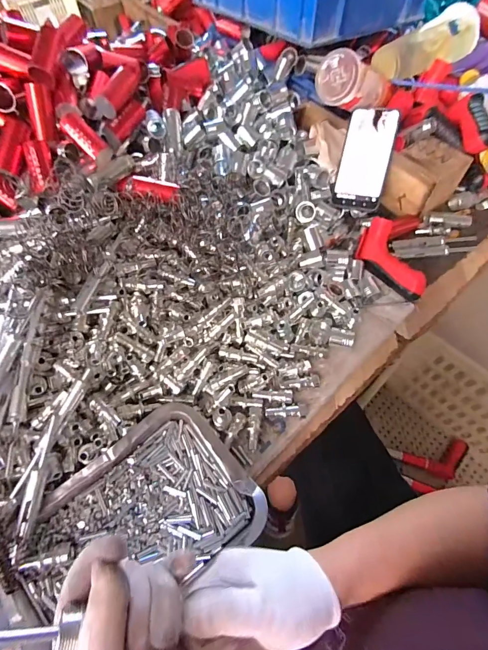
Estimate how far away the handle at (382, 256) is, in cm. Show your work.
Opposite edges: (361, 233), (427, 285)
Real span across the line of sight ~ 12.7 cm
Apparent span = sqrt((427 - 361)**2 + (285 - 233)**2) = 84 px
Focal length ~ 350 px
Distance = focal length * real span / apparent span = 350 * 12.7 / 84 = 52.9 cm
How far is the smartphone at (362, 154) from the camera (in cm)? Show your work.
Opposite edges: (378, 109), (352, 209)
Real span across the line of sight ~ 16.3 cm
Apparent span = sqrt((378 - 352)**2 + (209 - 109)**2) = 103 px
Distance = focal length * real span / apparent span = 350 * 16.3 / 103 = 55.4 cm
